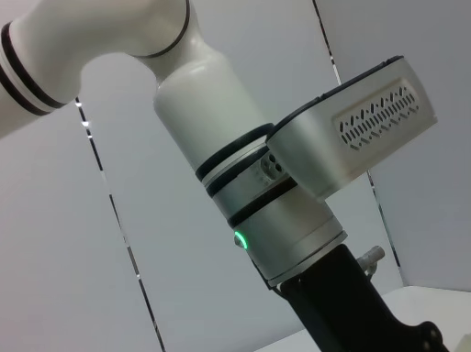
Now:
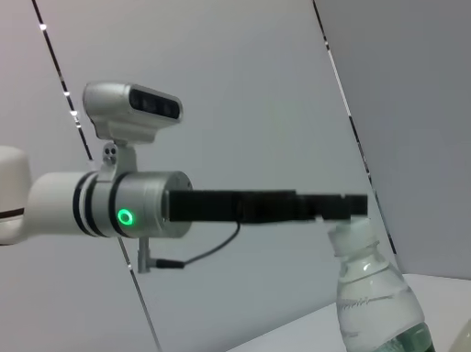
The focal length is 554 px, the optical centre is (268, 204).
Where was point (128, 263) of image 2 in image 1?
[136, 273]
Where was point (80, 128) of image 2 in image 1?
[91, 140]
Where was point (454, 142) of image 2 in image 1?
[454, 158]
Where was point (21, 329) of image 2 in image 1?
[31, 334]
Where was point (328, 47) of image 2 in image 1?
[333, 61]
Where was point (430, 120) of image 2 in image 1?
[431, 136]
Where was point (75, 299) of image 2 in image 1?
[84, 306]
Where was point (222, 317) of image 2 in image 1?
[226, 326]
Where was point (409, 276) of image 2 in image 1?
[412, 288]
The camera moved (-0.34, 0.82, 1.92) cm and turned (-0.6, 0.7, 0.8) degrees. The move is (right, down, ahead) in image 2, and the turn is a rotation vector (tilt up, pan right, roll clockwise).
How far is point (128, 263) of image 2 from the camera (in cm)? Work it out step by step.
In image 1: (136, 273)
Lens distortion: small
Corrected for the turn = (136, 273) rotated by (0.6, -0.7, -0.8) degrees = (130, 269)
Disparity in y = 269 - 263 = 6 px, too small to triangulate
Estimated depth ≈ 80.8 cm
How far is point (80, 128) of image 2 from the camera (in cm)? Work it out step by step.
In image 1: (91, 140)
Lens distortion: small
Corrected for the turn = (91, 140) rotated by (0.6, -0.7, -0.8) degrees = (82, 136)
Disparity in y = 136 - 128 = 8 px, too small to triangulate
Estimated depth ≈ 78.8 cm
